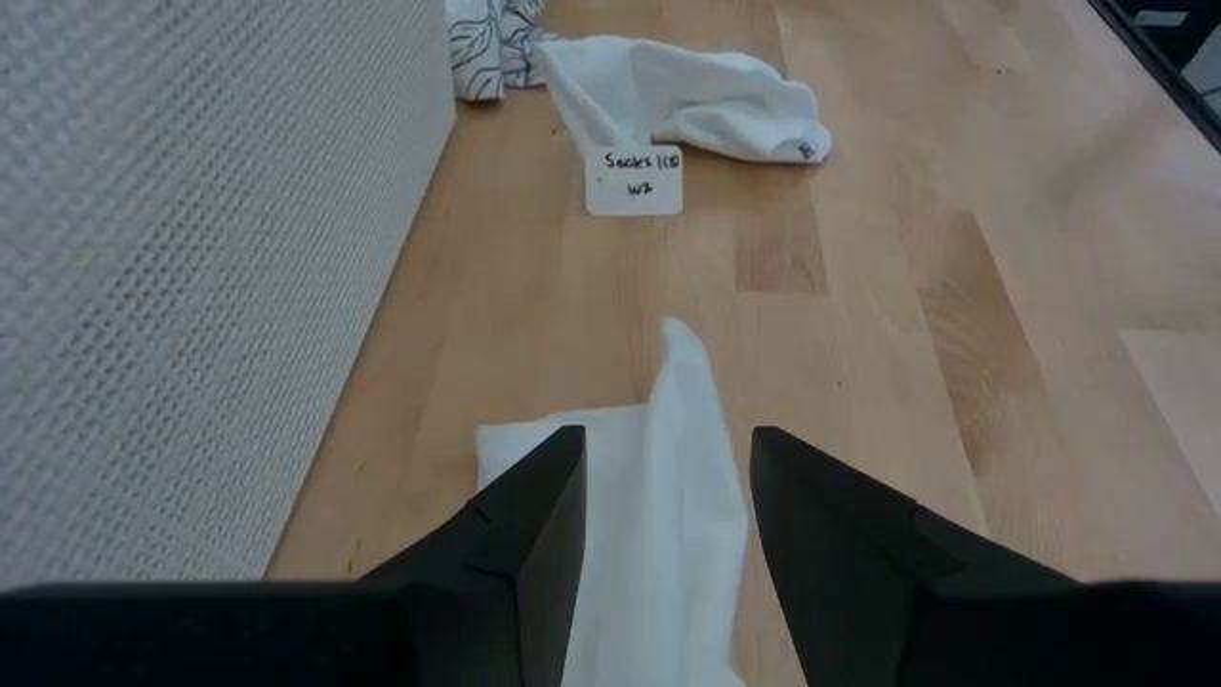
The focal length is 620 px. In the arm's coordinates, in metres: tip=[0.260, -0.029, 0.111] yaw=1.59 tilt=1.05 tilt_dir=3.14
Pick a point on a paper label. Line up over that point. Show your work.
Paper label: pixel (640, 176)
Where the gripper would land: (636, 625)
Error right in the image ~ 0.004 m
Error up in the image ~ 0.212 m
Image right, in the arm's axes = (cos(yaw), sin(yaw)) = (cos(1.59), sin(1.59)) = (-0.019, 1.000)
Image up, in the arm's axes = (-sin(yaw), cos(yaw)) = (-1.000, -0.019)
Move = error right * image right + error up * image up = 0.004 * (-0.019, 1.000) + 0.212 * (-1.000, -0.019) = (-0.212, 0.000) m
Goal = tip + move = (0.260, -0.029) + (-0.212, 0.000) = (0.048, -0.029) m
Distance to move = sqrt((-0.212)**2 + 0.000**2) = 0.212 m
Lined up to begin with (within 0.02 m)? 0.212 >= 0.02, so no
